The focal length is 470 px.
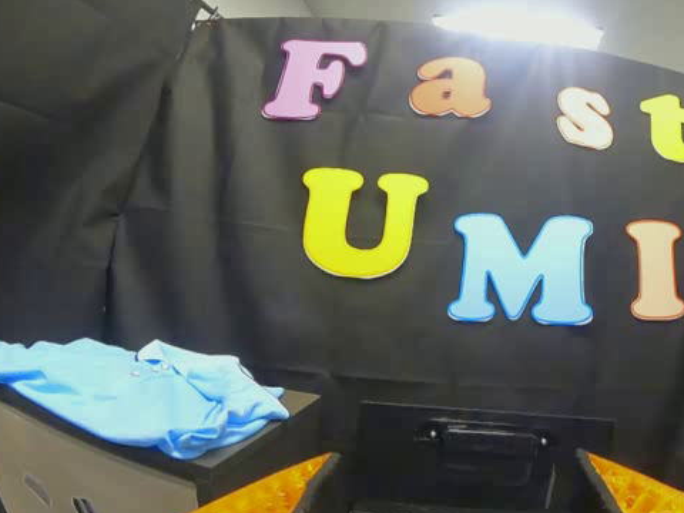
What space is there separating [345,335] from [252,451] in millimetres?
751

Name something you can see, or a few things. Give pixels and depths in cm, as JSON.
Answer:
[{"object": "dark cabinet", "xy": [117, 472], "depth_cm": 33.8}, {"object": "light blue shirt", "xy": [138, 394], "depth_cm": 42.1}]

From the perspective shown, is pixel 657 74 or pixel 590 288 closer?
pixel 590 288

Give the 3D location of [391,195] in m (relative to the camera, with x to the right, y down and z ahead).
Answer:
(0.122, -0.179, 1.193)

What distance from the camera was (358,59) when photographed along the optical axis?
1.304 m

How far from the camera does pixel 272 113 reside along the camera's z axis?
1.276 m

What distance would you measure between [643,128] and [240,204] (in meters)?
1.166

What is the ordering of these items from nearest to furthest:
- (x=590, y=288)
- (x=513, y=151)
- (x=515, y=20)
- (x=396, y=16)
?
(x=590, y=288) < (x=513, y=151) < (x=515, y=20) < (x=396, y=16)

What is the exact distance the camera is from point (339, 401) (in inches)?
43.21

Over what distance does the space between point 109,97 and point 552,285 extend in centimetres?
128.6

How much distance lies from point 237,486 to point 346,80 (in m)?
1.252

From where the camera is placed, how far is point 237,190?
1.214 meters

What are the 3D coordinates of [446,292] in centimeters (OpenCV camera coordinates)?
(25.2, 10.1, 110.8)

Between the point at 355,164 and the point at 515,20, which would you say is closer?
the point at 355,164

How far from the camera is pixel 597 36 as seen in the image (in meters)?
2.389

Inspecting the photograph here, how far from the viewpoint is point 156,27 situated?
119.2 centimetres

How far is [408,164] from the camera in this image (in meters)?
1.209

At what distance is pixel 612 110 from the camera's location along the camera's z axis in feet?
3.766
